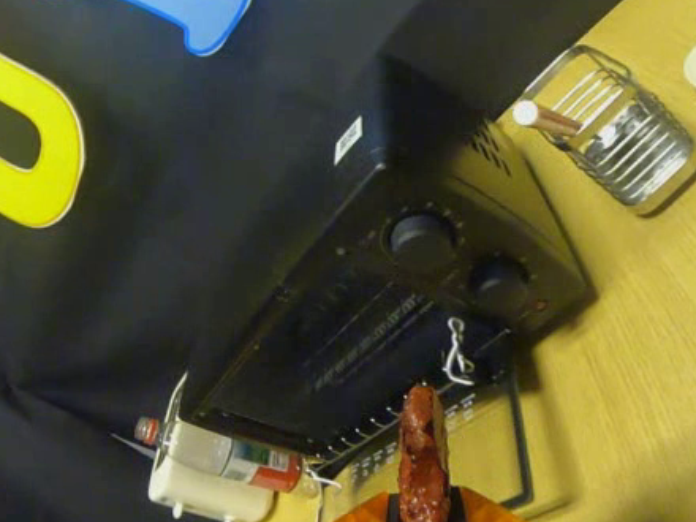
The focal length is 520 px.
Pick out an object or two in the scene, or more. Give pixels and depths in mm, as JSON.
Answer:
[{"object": "reddish food", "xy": [421, 472], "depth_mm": 111}]

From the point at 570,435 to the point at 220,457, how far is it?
0.358 m

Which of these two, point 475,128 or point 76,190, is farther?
point 76,190

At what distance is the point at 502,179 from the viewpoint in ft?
1.104

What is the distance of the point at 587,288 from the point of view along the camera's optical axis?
329 millimetres

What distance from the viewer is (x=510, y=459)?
30.1 centimetres

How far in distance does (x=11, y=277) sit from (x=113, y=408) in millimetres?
381

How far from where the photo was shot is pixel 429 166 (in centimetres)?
26.9

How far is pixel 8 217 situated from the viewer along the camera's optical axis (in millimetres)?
708

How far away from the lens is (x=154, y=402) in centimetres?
96.2

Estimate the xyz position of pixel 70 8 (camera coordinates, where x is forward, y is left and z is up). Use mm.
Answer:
(500, 364, 362)

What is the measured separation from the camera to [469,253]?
0.958ft

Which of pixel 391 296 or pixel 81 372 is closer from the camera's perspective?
pixel 391 296

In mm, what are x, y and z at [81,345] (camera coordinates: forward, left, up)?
(894, 531, -179)

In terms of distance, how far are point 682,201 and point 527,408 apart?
0.639ft

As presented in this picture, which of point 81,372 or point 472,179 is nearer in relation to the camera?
point 472,179

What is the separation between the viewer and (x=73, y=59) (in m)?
0.548

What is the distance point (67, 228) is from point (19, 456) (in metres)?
0.747
